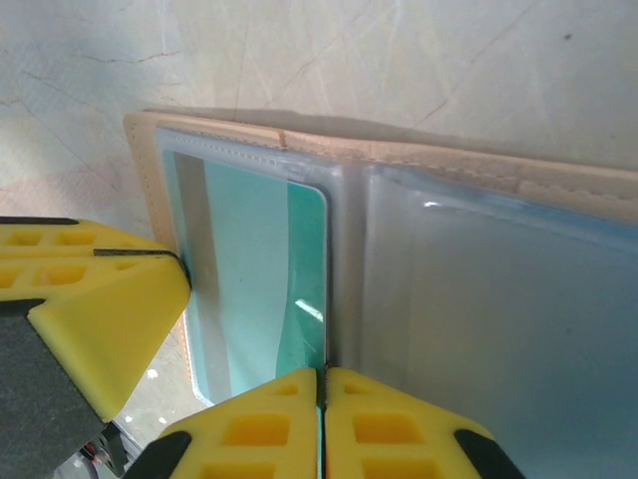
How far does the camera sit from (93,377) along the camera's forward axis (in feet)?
0.288

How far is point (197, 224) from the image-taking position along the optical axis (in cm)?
10.6

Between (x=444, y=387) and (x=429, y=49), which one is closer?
(x=429, y=49)

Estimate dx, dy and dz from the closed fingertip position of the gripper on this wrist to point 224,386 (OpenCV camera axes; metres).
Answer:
(-0.032, 0.015, 0.042)

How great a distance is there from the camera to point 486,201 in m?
0.061

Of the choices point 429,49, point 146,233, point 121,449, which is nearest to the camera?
point 429,49

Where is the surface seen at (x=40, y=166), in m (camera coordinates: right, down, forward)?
(-0.117, -0.032, 0.165)

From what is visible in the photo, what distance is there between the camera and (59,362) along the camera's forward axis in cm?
8.3

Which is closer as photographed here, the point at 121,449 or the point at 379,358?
the point at 379,358

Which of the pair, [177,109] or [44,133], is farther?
[44,133]

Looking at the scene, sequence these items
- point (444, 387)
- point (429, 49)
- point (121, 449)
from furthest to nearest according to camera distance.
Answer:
point (121, 449)
point (444, 387)
point (429, 49)

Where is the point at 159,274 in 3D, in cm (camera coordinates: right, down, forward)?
(-4.2, 0.9, 10.5)

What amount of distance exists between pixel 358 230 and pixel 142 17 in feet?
0.236

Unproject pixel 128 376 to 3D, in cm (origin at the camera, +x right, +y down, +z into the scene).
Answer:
(-4.6, 3.4, 9.7)

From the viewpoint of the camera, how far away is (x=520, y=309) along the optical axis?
0.210 ft

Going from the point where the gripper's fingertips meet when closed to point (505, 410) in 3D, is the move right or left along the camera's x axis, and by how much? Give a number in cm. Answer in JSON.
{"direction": "right", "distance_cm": 3.5}

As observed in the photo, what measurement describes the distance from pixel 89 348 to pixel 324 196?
0.062 meters

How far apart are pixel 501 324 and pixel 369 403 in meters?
0.027

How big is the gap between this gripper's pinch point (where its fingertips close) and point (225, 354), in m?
0.043

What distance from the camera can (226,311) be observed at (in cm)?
11.3

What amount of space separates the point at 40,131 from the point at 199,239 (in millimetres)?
96

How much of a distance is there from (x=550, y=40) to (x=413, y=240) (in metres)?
0.035

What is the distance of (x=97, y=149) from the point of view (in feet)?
0.426

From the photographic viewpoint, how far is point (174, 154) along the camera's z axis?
0.102 meters

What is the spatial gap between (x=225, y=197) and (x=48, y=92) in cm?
9.0

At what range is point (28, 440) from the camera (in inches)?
3.41

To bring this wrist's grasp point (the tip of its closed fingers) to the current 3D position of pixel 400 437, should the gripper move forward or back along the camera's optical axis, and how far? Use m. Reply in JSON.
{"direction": "back", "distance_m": 0.023}
